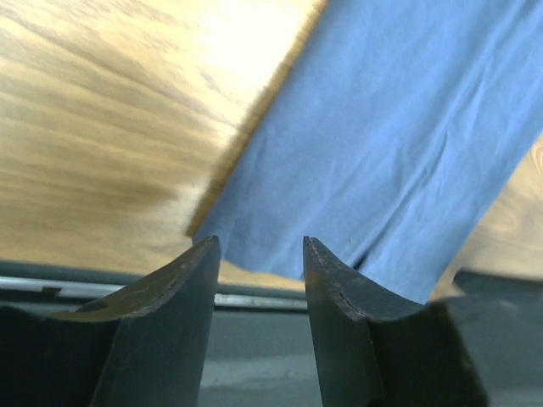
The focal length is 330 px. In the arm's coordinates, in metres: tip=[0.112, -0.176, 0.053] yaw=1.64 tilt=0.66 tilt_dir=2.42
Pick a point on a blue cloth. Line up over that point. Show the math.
Blue cloth: pixel (402, 120)
Spot straight below the gripper: (227, 209)
Offset right in the image: about 0.127 m
Offset up in the image: about 0.036 m
Image right, in the arm's axes = (cos(yaw), sin(yaw)) = (cos(1.64), sin(1.64)) = (-0.069, 0.998)
Image up, in the arm's axes = (-sin(yaw), cos(yaw)) = (-0.998, -0.069)
Move = offset right * image right + offset up * image up = 0.127 * (-0.069, 0.998) + 0.036 * (-0.998, -0.069) = (-0.045, 0.124) m
Goal = tip + move = (0.112, -0.176) + (-0.045, 0.124) = (0.067, -0.052) m
Distance to move = sqrt((-0.045)^2 + 0.124^2) = 0.132 m
Lined up to begin with (within 0.02 m)? 0.132 >= 0.02, so no
